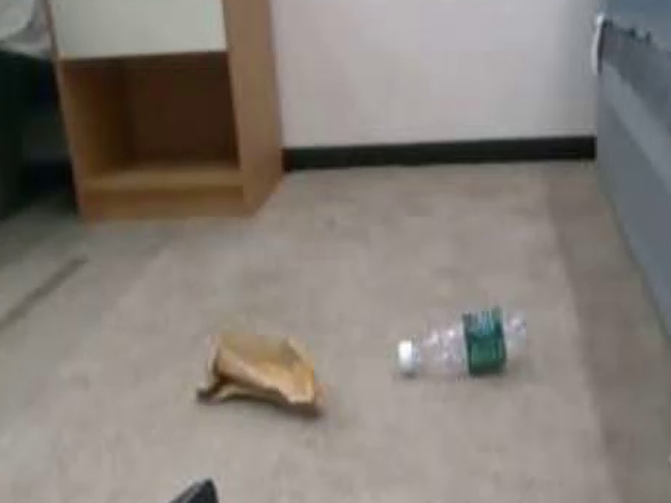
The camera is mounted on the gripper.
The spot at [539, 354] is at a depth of 99.3cm.
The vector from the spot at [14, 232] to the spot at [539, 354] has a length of 120.6cm.
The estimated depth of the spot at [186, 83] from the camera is 189.2cm.
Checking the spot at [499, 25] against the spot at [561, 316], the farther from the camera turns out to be the spot at [499, 25].
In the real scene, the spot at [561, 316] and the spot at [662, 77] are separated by 31.5cm, point to point.
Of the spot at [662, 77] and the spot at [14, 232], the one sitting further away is the spot at [14, 232].
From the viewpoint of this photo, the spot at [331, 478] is 81.2cm away.
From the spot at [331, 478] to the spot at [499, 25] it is 118.5cm.
